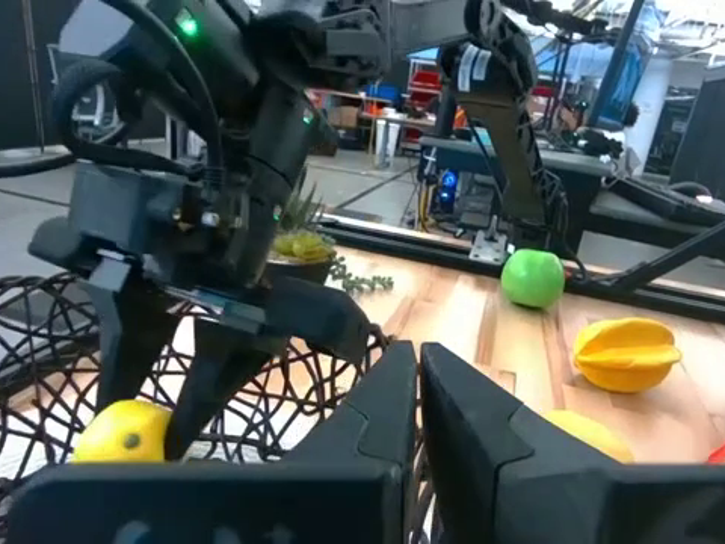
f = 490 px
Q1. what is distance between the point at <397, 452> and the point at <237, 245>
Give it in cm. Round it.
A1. 18

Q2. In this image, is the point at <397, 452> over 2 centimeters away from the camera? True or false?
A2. true

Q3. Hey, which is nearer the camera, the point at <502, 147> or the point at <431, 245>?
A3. point at <502, 147>

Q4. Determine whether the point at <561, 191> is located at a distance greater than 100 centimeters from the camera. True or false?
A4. false

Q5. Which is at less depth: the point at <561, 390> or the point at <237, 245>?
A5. point at <237, 245>

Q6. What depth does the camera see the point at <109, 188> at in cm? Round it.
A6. 21

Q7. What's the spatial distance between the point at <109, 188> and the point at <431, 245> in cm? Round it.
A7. 56

